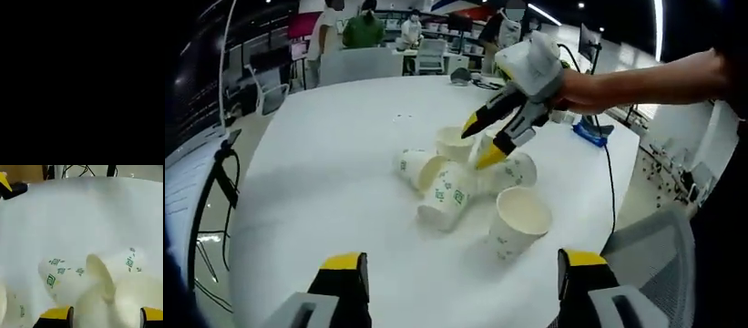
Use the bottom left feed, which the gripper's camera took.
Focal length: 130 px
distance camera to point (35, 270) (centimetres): 23.6
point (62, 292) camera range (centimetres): 16.2
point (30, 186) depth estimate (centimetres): 43.1
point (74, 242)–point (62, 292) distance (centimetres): 13.3
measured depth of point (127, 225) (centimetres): 30.9
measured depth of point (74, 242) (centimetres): 27.5
